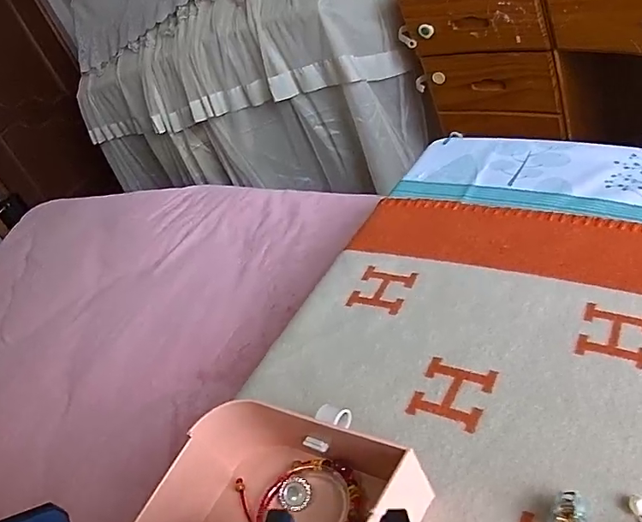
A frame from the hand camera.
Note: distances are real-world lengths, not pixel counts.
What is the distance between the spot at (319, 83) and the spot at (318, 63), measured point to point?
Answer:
2.2 in
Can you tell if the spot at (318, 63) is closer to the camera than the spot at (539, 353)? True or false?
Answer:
false
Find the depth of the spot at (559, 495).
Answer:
8.2 in
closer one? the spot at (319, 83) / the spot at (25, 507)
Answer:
the spot at (25, 507)
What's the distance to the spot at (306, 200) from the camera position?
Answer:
32.3 in
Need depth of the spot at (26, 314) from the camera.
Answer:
40.4 in
